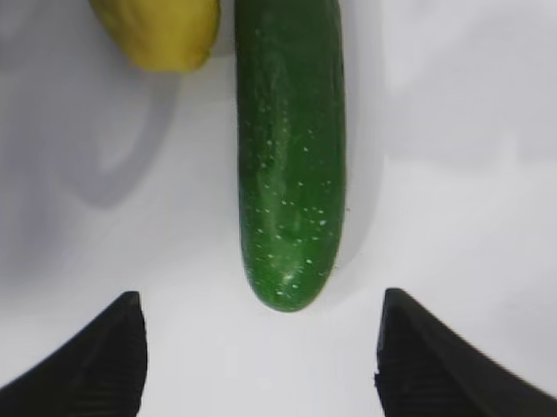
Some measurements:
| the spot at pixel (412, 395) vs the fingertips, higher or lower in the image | lower |
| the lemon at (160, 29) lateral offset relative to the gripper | left: 35 mm |
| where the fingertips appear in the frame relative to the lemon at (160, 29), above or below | below |
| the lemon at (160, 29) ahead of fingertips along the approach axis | 101 mm |
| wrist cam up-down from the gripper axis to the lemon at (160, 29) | up: 62 mm |
